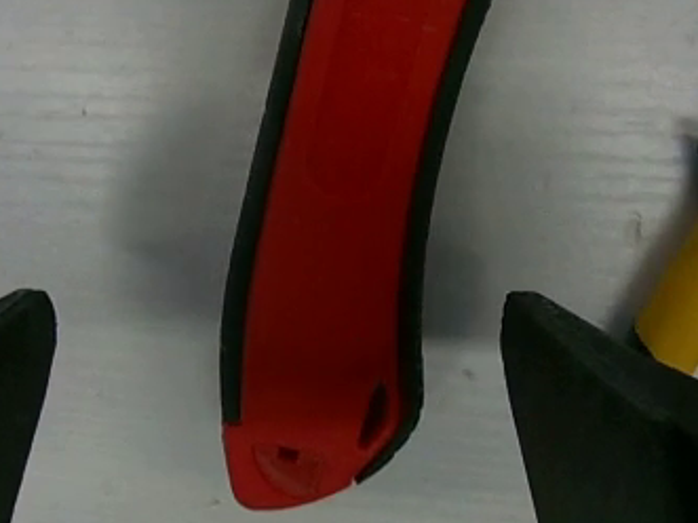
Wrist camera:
**Question:** Work out how far the red-and-black plastic utility knife at [365, 125] is from the camera's viewpoint. I need it in cm.
**Answer:** 13.4

**Question:** I'd like the distance from the camera to the point at [260, 450]. I need it in cm.
**Answer:** 16.1

**Question:** How distant is the red-and-black plastic utility knife at [365, 125] from the point at [405, 401] (cm)?
**Answer:** 5.4

**Question:** The point at [405, 401] or the point at [57, 456]: which one is farther away from the camera?
**Answer:** point at [57, 456]

**Question:** Depth to the point at [488, 321], please. I need it in cm.
**Answer:** 17.0

